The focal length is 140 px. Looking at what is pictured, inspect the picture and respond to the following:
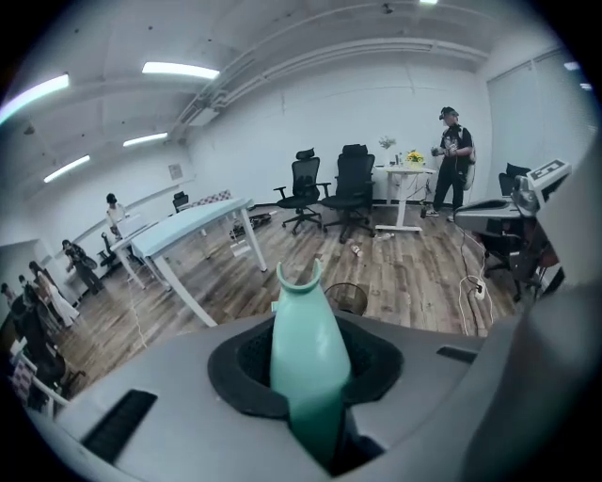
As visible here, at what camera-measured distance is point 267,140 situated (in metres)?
2.886

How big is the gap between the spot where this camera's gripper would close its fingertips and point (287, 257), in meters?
1.483

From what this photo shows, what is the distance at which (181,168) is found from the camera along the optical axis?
3.828 meters

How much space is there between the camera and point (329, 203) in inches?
61.06

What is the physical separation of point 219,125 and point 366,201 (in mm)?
4499

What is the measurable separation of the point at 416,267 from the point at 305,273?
102.5cm

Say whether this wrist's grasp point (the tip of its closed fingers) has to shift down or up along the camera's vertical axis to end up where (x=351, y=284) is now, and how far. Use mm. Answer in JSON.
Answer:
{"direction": "down", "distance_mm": 198}

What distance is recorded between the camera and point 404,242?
1.404 m

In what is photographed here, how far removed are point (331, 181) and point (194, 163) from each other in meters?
5.026

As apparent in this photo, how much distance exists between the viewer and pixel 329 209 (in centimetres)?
272.1

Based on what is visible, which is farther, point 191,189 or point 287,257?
point 191,189

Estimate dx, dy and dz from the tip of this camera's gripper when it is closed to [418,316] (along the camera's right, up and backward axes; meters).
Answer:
(0.758, -0.447, -0.605)

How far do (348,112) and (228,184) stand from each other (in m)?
3.795

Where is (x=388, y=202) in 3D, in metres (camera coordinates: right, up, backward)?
(1.553, 0.679, -2.260)

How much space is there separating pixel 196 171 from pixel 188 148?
3.195ft

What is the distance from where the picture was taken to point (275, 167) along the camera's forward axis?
3.174m

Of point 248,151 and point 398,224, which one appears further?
point 248,151

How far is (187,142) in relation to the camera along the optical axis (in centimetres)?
375.8

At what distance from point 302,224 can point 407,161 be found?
5.475 feet

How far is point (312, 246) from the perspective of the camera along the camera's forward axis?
1685 mm

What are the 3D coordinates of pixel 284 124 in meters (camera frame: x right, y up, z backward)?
(-0.372, 2.514, -2.559)

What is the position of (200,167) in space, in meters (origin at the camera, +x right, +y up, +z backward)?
(-3.577, 2.621, -4.086)

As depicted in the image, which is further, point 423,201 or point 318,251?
point 423,201

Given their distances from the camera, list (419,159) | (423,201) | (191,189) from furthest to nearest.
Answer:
(191,189), (423,201), (419,159)

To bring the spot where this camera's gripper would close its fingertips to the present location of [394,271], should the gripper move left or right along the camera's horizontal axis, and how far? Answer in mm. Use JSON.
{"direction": "right", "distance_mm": 798}

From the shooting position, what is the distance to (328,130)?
231.4cm

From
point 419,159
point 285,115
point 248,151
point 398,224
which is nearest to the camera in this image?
point 419,159
